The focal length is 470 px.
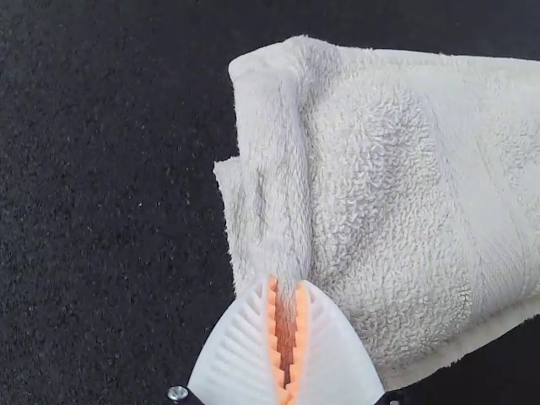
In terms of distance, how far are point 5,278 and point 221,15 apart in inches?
5.02

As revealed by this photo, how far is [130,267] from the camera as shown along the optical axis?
13.4 cm

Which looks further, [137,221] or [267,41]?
[267,41]

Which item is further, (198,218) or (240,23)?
(240,23)

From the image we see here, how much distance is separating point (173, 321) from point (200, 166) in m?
0.050

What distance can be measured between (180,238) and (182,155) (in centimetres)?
2.7

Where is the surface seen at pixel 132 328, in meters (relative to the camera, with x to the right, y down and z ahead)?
(-0.048, 0.035, 0.129)

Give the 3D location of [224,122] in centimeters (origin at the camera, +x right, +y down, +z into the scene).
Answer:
(-2.2, -3.0, 15.3)

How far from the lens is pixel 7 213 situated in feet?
0.432

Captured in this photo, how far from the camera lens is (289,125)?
0.413ft

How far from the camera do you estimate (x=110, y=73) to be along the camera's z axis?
153mm

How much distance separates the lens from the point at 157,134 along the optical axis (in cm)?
14.8

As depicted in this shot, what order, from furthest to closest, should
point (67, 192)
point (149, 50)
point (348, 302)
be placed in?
point (149, 50)
point (67, 192)
point (348, 302)

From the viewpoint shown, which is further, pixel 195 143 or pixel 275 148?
pixel 195 143

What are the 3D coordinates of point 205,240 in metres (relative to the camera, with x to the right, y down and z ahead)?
(-0.026, 0.009, 0.141)

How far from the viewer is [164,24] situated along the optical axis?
0.532 ft

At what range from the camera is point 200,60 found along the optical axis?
15.9 cm

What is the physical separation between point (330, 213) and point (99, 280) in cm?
7.3

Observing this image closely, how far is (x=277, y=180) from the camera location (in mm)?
122

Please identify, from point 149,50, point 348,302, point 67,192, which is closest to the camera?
point 348,302

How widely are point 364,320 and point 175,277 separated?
5.7cm

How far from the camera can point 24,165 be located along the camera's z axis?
137 mm
